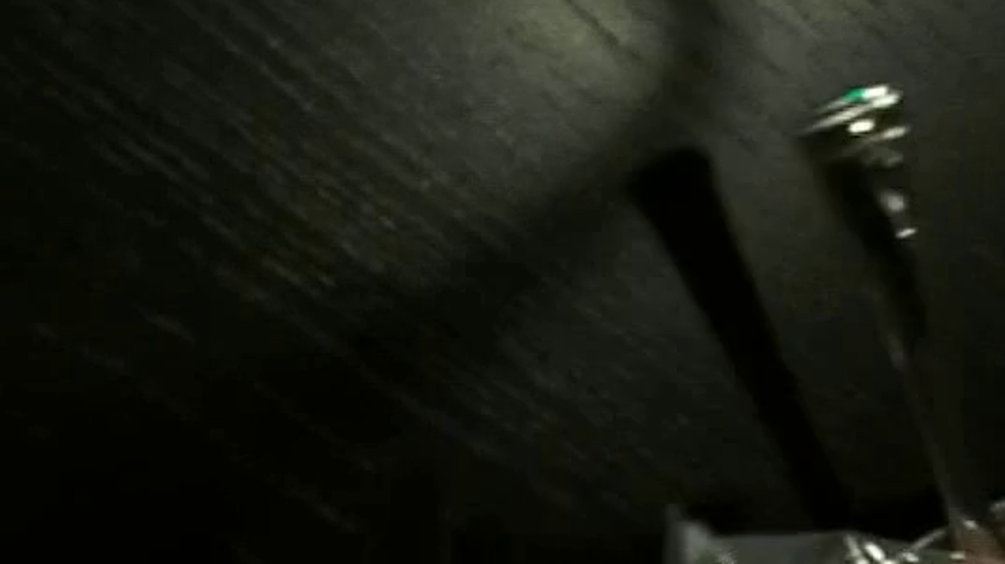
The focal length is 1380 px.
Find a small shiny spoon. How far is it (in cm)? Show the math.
Pixel: (855, 138)
Edges: (844, 95), (941, 504)
Apparent size = sqrt((941 - 844)^2 + (504 - 95)^2) = 420 px
True size ≈ 7.6 cm
Depth = focal length * true size / apparent size = 1380 * 7.6 / 420 = 25.0 cm
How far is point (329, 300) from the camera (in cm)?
22.1
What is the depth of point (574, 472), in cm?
23.6
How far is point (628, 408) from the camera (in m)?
0.236
